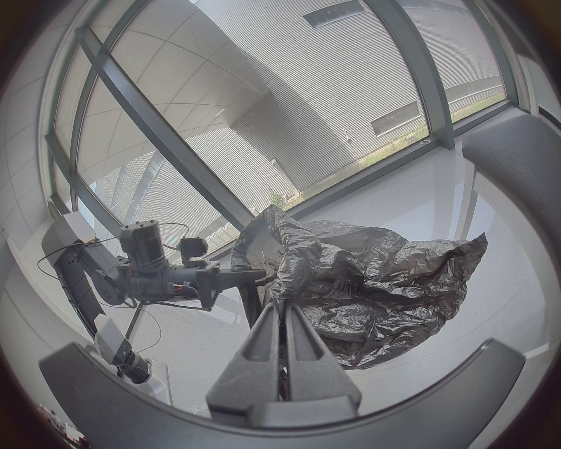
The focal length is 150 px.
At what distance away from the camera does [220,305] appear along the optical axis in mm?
873

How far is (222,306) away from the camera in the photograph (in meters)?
0.857

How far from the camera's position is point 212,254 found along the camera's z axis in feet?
4.315

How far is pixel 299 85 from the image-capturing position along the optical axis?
0.572m
